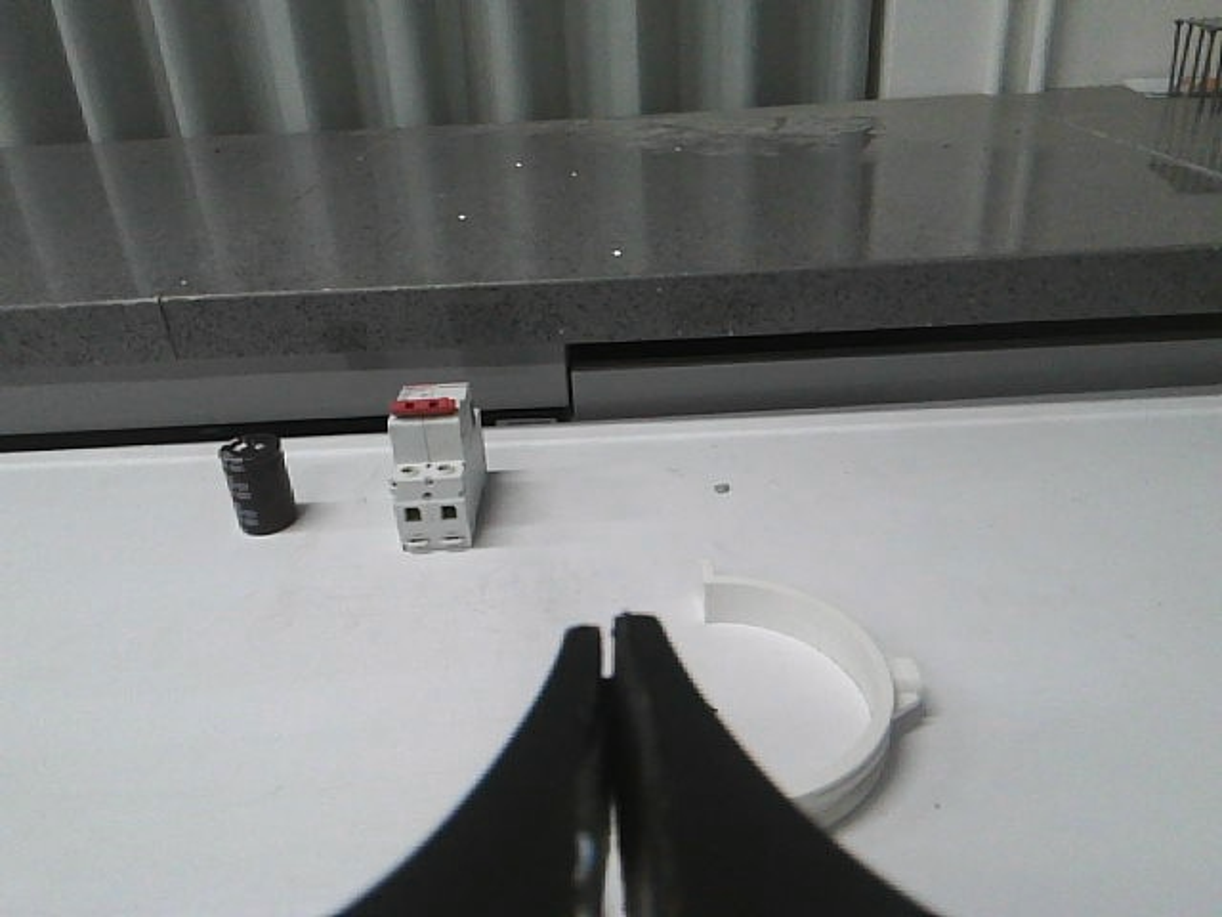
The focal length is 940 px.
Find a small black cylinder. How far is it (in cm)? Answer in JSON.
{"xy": [252, 459], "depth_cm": 47.6}
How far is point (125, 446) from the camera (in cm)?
60.2
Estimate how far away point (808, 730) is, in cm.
35.2
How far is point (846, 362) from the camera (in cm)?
57.6
